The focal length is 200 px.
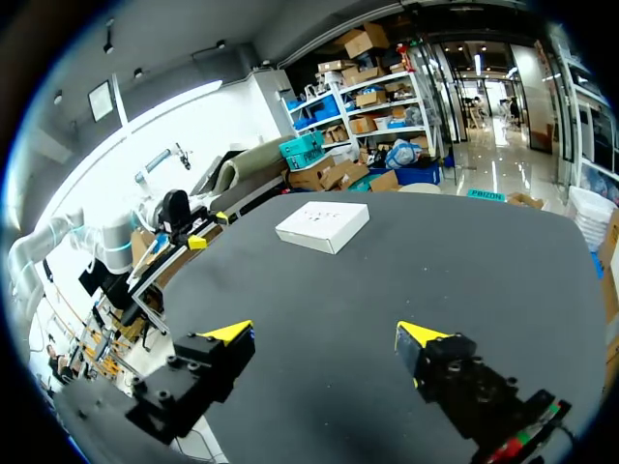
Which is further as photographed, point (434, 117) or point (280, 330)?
point (434, 117)

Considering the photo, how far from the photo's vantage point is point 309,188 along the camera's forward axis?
2154 millimetres

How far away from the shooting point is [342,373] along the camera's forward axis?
0.730 ft

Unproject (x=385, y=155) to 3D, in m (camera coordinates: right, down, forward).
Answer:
(0.827, -1.215, 2.399)

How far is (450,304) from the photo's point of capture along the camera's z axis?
0.24 m

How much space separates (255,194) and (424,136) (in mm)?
2201

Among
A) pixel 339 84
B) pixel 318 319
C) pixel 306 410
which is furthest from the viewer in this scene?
pixel 339 84

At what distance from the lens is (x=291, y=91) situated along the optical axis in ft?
9.66

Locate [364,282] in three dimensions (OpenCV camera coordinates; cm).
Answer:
(7.1, 6.1, 33.9)

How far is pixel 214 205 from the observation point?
5.865ft

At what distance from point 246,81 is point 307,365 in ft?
13.98

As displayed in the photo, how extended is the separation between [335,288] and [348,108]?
2.92 metres

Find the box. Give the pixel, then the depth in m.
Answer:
(321, 225), 0.472 m

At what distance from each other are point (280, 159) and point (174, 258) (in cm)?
151.6

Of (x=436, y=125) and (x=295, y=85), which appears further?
(x=295, y=85)

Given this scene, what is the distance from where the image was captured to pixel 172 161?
224.0 cm

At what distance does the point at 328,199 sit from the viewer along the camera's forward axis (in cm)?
70.4

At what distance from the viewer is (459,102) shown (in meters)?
3.02
